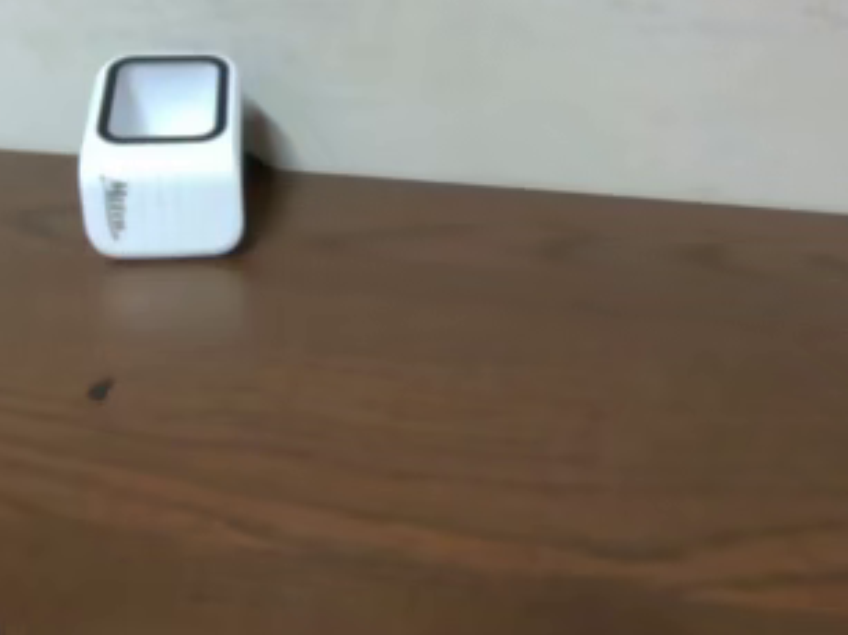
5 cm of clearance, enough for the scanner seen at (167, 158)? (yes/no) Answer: no
